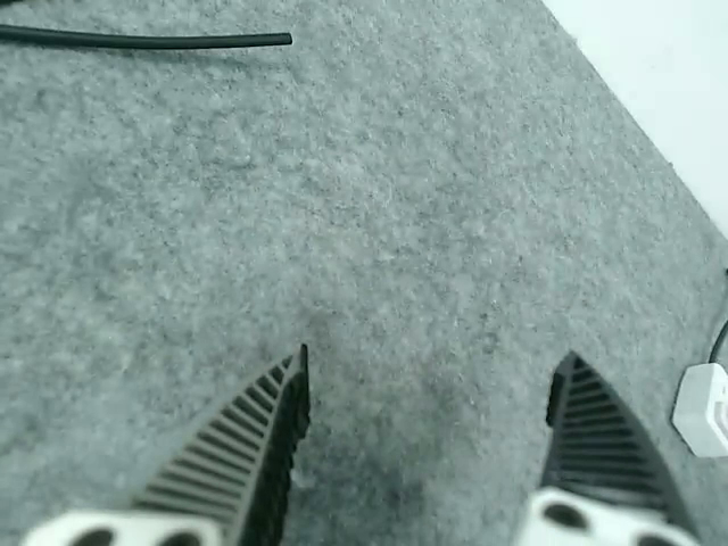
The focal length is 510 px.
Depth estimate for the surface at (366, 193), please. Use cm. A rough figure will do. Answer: 18
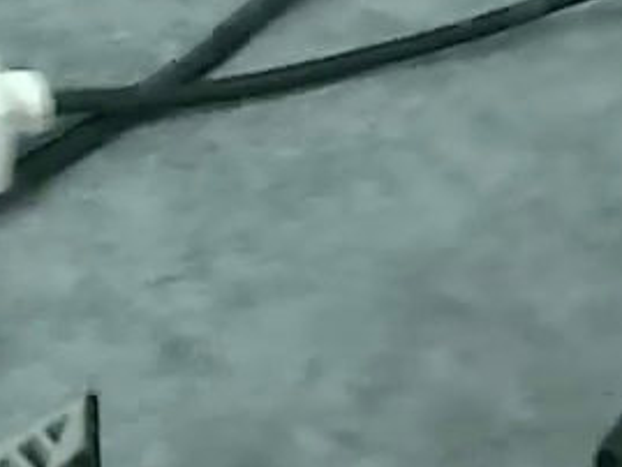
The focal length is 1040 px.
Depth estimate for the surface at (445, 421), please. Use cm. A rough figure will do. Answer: 15
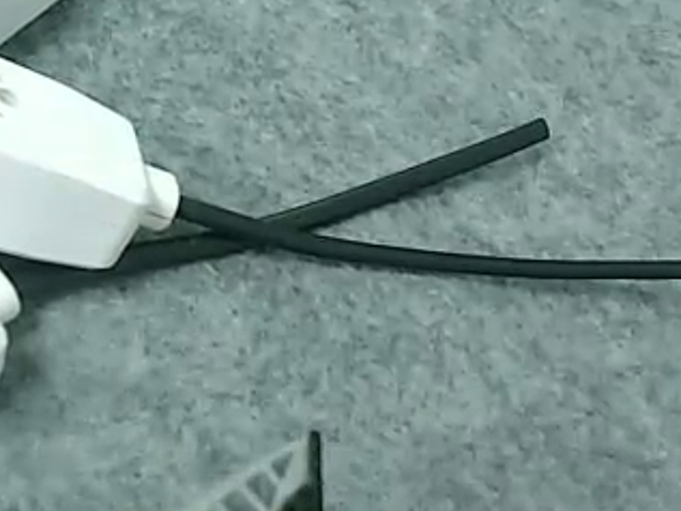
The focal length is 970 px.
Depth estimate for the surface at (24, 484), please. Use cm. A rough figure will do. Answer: 14
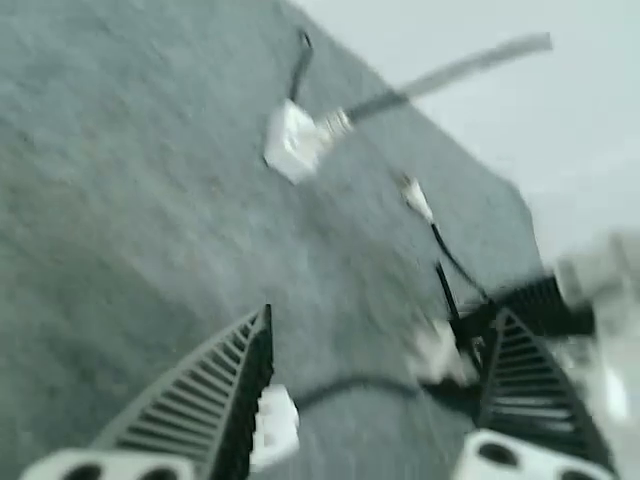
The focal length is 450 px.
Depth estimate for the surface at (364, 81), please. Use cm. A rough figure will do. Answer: 35
